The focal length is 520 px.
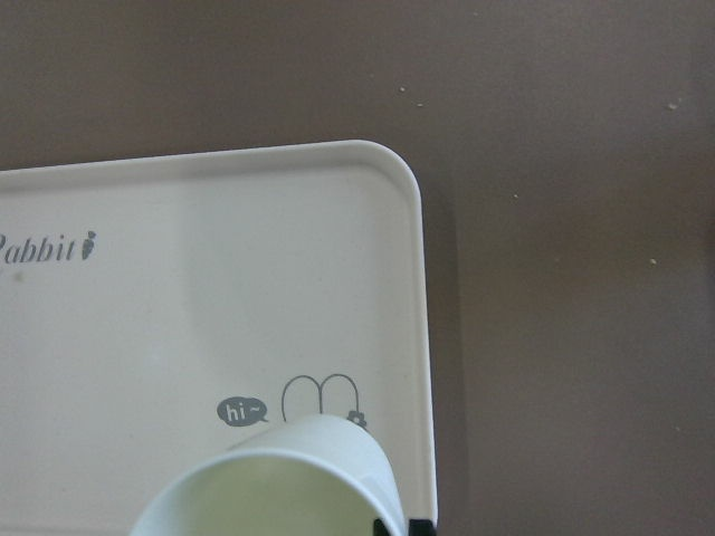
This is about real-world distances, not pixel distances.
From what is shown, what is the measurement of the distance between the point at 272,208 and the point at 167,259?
0.068 meters

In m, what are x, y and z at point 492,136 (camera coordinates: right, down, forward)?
(0.069, -0.067, 0.268)

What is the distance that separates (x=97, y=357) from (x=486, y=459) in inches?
8.79

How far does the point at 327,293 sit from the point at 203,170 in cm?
9.9

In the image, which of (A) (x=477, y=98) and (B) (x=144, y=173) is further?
(B) (x=144, y=173)

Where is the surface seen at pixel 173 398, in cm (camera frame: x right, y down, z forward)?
(-10.4, 7.4, 29.0)

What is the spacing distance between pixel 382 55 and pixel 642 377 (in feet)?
0.697

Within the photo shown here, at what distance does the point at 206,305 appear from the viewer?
0.948 ft

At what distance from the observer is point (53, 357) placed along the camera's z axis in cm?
30.3

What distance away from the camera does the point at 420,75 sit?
276 millimetres

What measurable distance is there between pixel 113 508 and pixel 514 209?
0.909 feet

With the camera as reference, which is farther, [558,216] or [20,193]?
[20,193]

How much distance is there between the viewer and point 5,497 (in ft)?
0.999

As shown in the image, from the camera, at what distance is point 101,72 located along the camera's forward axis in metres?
0.307

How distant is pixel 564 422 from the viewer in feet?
0.843

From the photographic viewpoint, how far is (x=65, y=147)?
309 millimetres

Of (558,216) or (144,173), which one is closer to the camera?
(558,216)

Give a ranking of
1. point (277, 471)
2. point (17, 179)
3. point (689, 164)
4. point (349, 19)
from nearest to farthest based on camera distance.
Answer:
1. point (277, 471)
2. point (689, 164)
3. point (349, 19)
4. point (17, 179)

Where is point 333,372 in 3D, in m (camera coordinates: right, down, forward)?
(-0.014, 0.057, 0.275)

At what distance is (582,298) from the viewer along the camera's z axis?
0.258m

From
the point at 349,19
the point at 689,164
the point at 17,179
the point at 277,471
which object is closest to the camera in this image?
the point at 277,471

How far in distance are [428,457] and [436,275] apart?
3.65 inches

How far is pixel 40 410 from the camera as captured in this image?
0.303 metres
